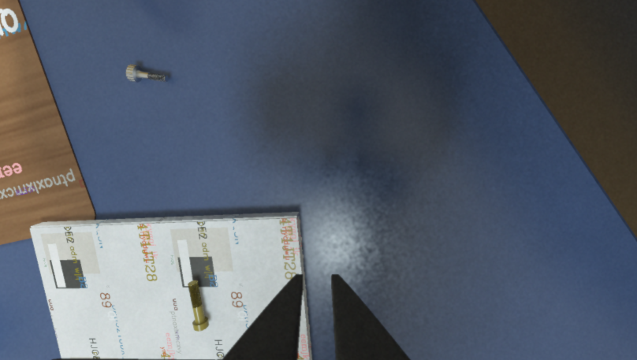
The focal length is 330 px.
Estimate the distance between the camera and the bolt located at (197, 307).
1. 141.6 centimetres
2. 38.2 centimetres
3. 73.6 centimetres
4. 19.9 centimetres

4

What distance is the spot at pixel (24, 53) from the camera at?
1. 11.7 centimetres
2. 19.6 centimetres

2

I want to know how far the spot at pixel (9, 269) is from the camera.
1. 11.8 centimetres
2. 23.1 centimetres
3. 6.0 centimetres

2

How distant is the bolt located at (197, 307) from the spot at pixel (24, 53)?
1. 39.3 centimetres
2. 18.5 centimetres

2

please estimate depth for the spot at pixel (591, 225)
1. 25.6 centimetres
2. 18.1 centimetres
3. 12.7 centimetres

2

Say the depth of the book located at (149, 276).
1. 20.7 centimetres
2. 10.7 centimetres

1

